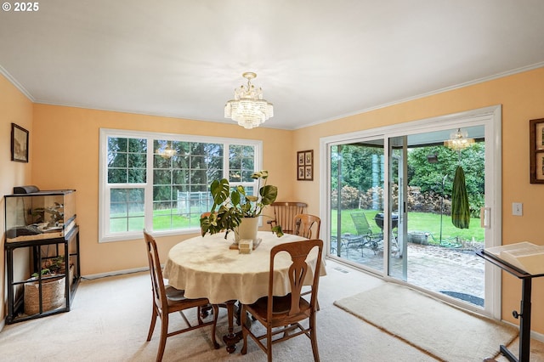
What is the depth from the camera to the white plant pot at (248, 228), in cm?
253.1
